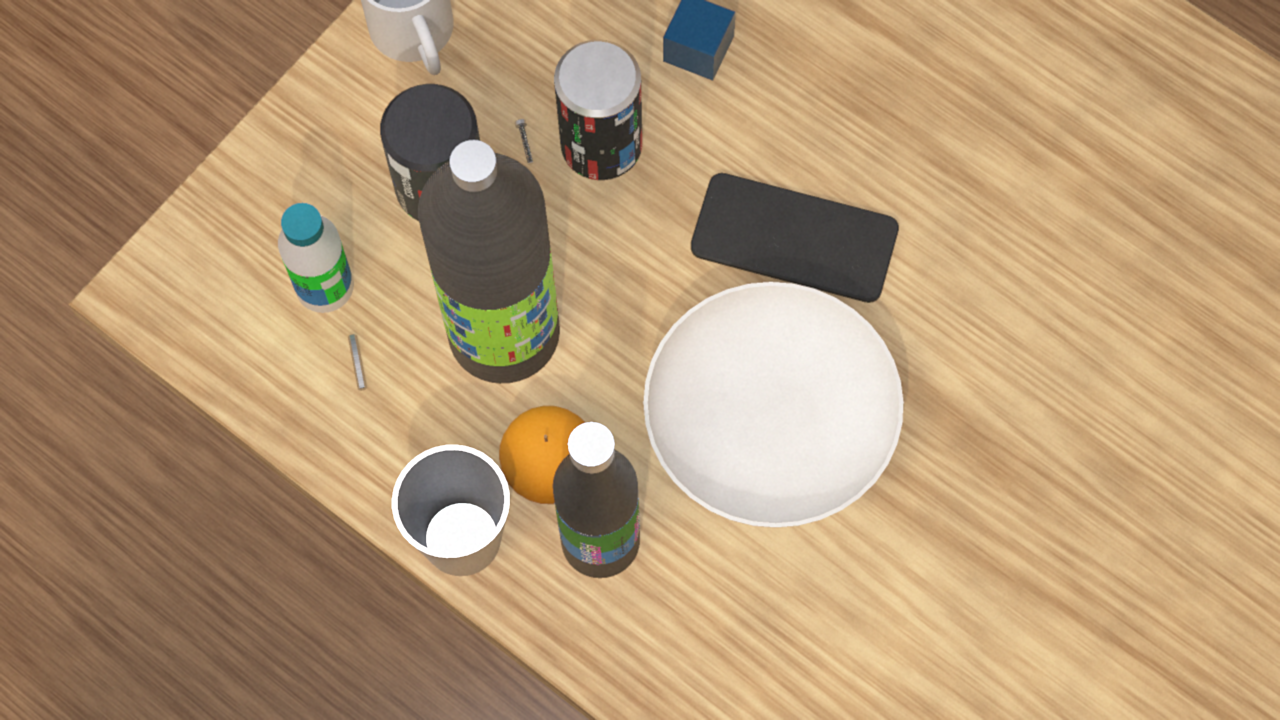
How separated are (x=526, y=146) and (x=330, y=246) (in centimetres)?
20.7

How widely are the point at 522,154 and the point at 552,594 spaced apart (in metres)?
0.365

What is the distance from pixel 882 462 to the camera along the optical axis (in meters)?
1.741

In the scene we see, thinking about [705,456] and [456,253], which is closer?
[456,253]

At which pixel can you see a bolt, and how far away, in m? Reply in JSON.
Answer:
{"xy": [521, 127], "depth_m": 1.882}

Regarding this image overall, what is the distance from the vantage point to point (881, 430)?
1.768m

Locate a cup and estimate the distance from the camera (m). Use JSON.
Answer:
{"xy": [452, 508], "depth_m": 1.775}

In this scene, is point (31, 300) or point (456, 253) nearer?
point (456, 253)

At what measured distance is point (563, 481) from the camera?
1.617 meters

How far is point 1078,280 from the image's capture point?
1.838 metres

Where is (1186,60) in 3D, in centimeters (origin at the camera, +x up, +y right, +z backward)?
(24.4, 44.5, -190.4)

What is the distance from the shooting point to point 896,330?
1.825m

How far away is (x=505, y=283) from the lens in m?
1.628

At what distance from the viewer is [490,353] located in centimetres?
175.1

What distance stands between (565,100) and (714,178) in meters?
0.160

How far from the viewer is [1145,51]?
6.258 feet

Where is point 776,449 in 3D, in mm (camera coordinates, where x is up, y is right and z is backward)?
(-68, 104, -1788)

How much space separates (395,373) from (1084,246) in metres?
0.551

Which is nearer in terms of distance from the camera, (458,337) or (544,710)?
(458,337)
